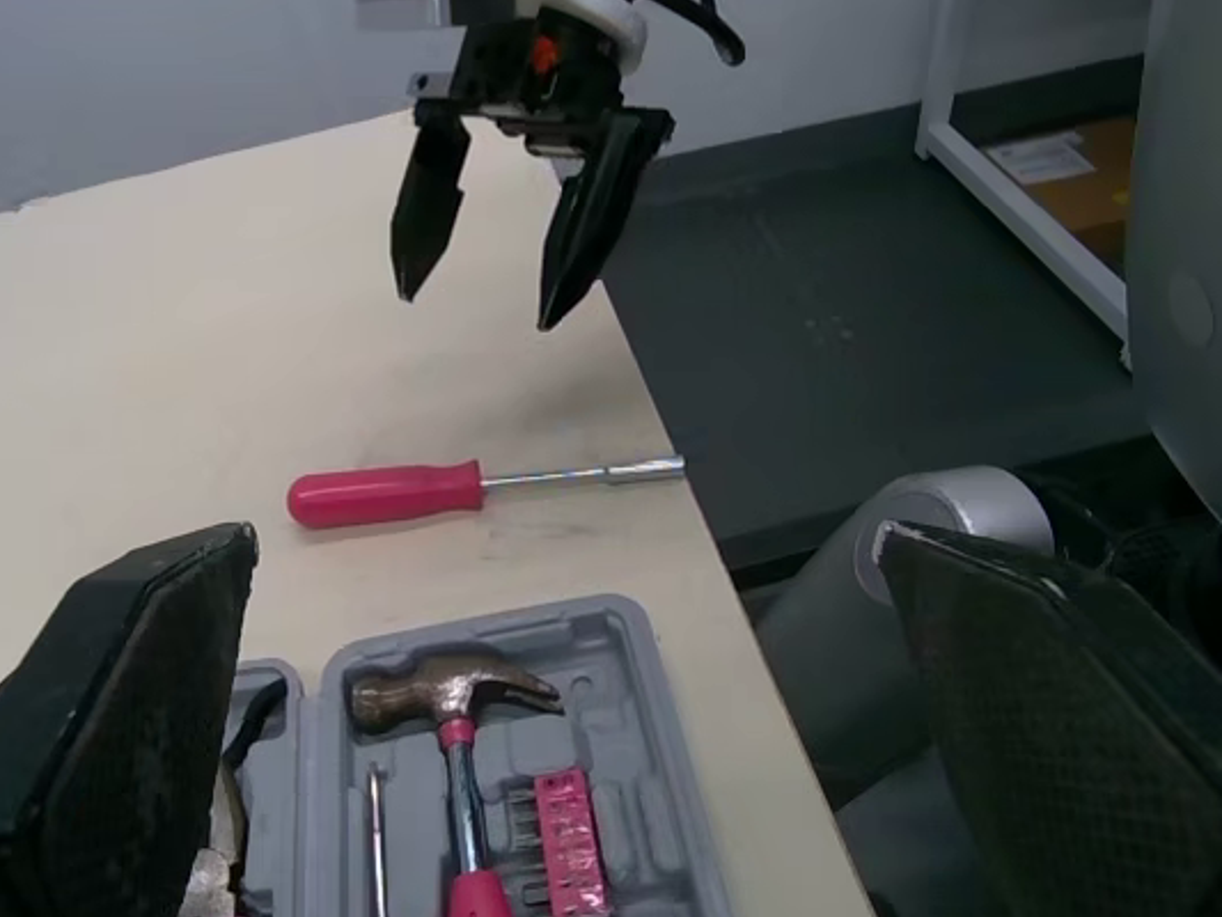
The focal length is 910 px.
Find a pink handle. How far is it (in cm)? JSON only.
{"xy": [338, 498], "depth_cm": 38.5}
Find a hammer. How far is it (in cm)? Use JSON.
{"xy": [445, 691], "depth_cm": 31.2}
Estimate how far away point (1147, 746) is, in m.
0.061
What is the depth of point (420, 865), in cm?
27.3
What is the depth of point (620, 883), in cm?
26.2
